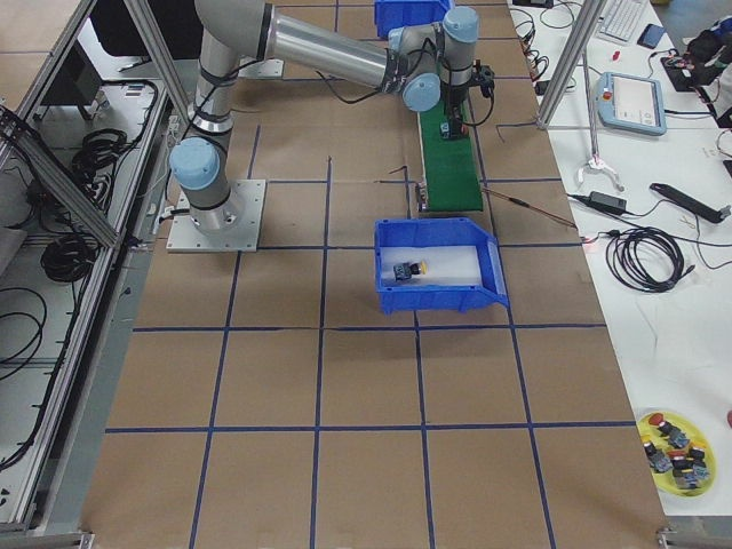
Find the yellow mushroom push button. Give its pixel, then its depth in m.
(403, 271), 1.079 m
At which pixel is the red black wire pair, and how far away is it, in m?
(516, 201), 1.251 m
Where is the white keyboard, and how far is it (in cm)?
(623, 23), 177.1 cm
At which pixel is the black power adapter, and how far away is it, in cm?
(598, 200), 133.1 cm
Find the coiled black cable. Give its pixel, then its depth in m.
(647, 259), 1.237 m
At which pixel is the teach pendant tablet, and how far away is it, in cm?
(623, 102), 152.2 cm
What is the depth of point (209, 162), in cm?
102.7
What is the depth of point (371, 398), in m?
0.976
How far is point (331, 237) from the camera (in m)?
1.197
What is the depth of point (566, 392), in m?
0.977
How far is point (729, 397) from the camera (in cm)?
103.6
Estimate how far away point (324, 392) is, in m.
0.984
